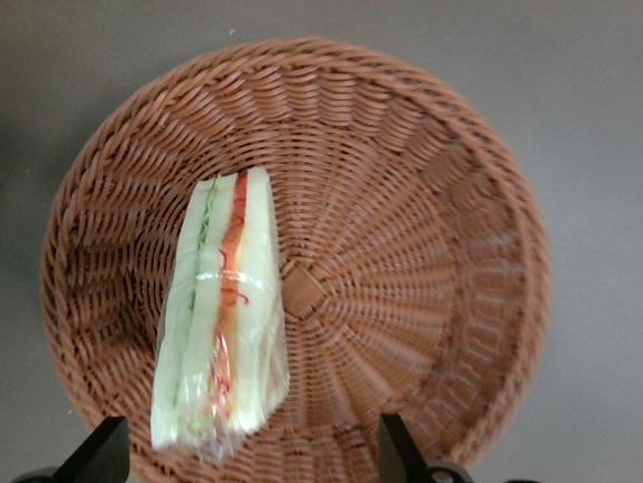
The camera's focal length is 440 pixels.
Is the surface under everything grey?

Yes, it's grey.

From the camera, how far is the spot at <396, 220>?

29.2 centimeters

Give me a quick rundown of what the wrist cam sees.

A round brown wicker basket sits on a plain grey surface, with a sandwich in clear plastic wrap lying in its left half. Two dark gripper fingers show at the bottom edge.

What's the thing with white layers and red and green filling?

It's a sandwich wrapped in clear plastic.

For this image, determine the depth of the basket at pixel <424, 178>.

28.4 centimeters

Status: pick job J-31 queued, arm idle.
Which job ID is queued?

J-31

